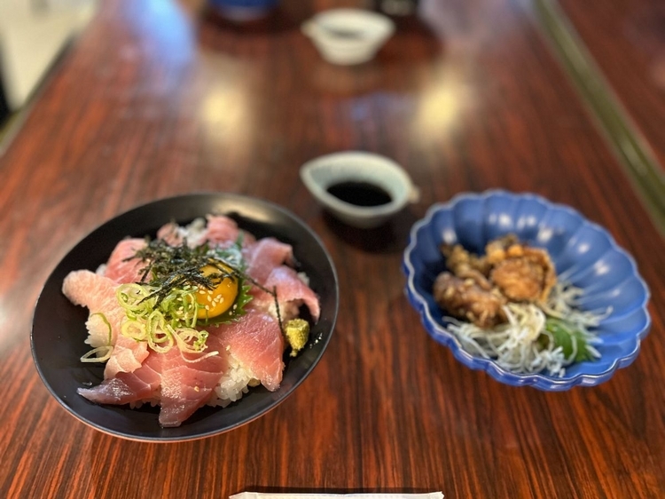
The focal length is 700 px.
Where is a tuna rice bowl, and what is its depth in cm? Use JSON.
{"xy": [194, 320], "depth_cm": 42.0}
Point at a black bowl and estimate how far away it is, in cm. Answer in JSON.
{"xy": [73, 318], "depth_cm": 44.0}
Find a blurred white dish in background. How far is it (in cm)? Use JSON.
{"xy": [359, 186], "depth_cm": 57.7}
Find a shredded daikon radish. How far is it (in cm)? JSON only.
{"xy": [527, 333], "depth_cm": 47.8}
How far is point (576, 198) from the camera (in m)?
0.63
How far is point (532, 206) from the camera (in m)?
0.55
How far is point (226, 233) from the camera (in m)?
0.49
